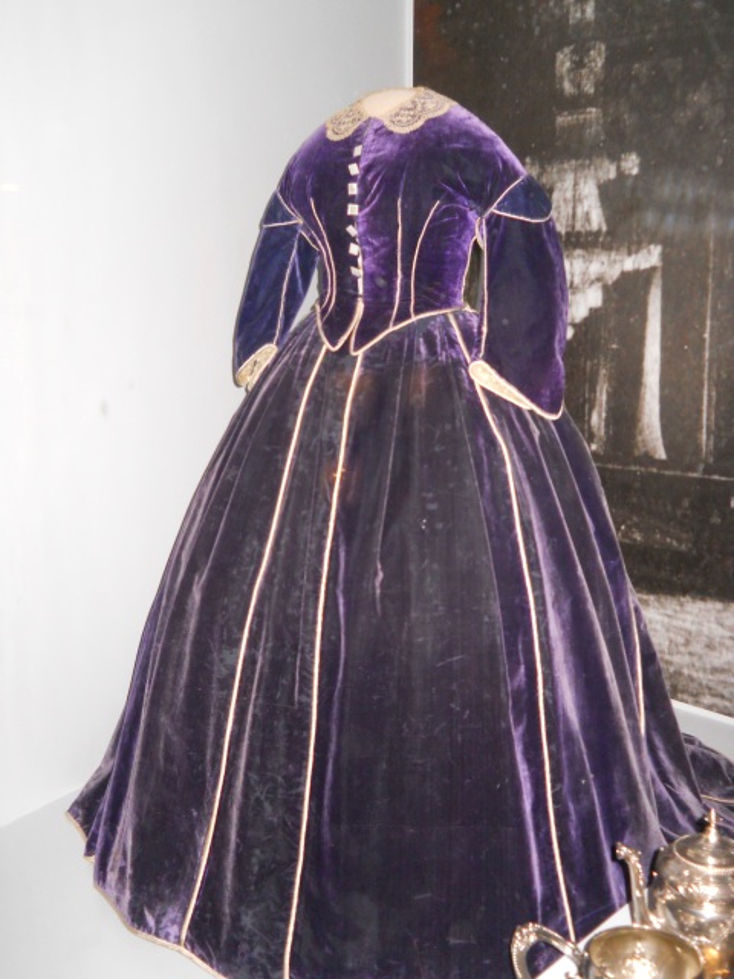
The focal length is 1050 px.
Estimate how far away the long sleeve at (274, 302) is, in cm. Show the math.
Edges: (294, 214), (246, 389)
Actual size: about 33.3 cm
Size in the image = sqrt((294 - 246)^2 + (389 - 214)^2) = 181 px
Depth = focal length * actual size / size in the image = 1050 * 33.3 / 181 = 193.2 cm
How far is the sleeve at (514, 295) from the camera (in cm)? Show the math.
Edges: (529, 174), (518, 405)
Actual size: about 37.7 cm
Size in the image = sqrt((529 - 518)^2 + (405 - 174)^2) = 231 px
Depth = focal length * actual size / size in the image = 1050 * 37.7 / 231 = 171.4 cm
